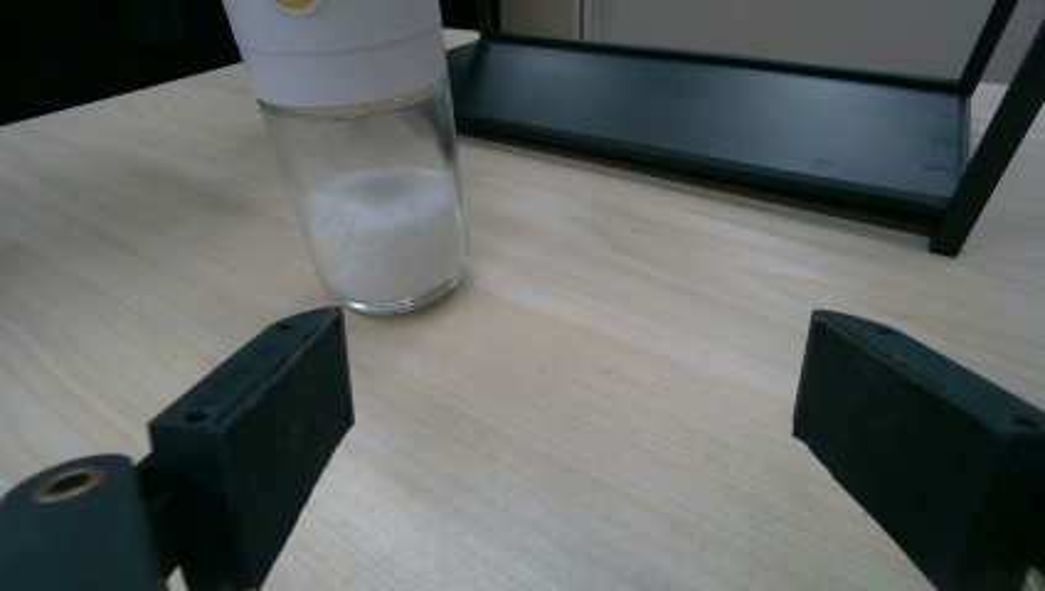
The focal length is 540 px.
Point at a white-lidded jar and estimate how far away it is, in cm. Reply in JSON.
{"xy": [343, 55], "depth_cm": 13.9}
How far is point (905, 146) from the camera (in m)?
0.286
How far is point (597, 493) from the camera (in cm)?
14.3
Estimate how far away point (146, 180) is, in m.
0.308
